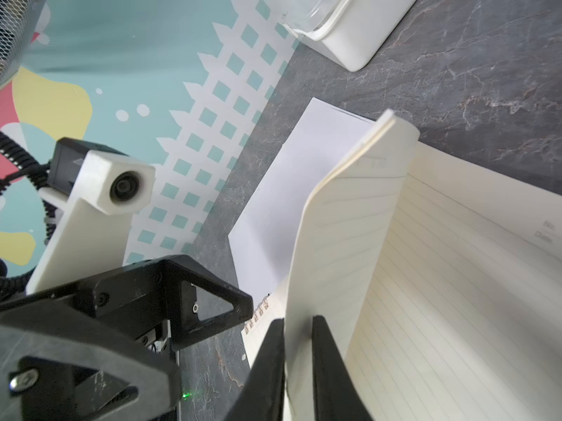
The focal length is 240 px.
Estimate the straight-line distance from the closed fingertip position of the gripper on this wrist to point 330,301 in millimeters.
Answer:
24

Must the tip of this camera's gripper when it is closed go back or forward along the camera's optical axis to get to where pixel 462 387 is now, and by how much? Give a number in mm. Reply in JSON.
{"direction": "forward", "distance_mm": 27}

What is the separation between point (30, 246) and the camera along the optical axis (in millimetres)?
505

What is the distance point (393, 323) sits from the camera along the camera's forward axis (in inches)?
6.38

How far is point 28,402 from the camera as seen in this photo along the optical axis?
112 mm

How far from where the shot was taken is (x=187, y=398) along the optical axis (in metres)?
0.35

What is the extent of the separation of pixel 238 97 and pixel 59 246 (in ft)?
1.53

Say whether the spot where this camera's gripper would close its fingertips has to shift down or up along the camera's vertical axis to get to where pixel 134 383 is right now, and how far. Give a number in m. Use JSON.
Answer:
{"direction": "down", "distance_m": 0.022}

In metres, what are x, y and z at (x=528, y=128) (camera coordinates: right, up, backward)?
(0.156, 0.048, -0.135)

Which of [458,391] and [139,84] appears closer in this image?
[458,391]

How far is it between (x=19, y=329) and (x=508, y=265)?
235 millimetres

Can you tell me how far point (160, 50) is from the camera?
0.45 m

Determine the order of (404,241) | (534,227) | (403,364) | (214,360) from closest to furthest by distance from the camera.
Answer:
1. (534,227)
2. (403,364)
3. (404,241)
4. (214,360)

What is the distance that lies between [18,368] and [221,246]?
338mm

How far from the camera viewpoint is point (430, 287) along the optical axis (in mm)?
151

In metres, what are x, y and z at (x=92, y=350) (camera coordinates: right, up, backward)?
(-0.079, -0.055, -0.107)

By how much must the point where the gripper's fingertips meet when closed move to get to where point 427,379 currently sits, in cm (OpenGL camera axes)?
(8.0, -4.6, -4.1)

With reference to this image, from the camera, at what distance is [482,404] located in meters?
0.12

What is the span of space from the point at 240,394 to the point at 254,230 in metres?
0.30

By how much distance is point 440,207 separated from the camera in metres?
0.16

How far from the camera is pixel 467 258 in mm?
140

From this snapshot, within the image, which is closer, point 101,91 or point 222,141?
point 101,91

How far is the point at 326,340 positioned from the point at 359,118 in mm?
239

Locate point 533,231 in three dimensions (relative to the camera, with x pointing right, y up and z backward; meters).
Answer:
(0.139, -0.011, -0.120)

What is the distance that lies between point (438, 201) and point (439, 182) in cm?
1.5

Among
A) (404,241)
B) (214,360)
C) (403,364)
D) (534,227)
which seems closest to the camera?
(534,227)
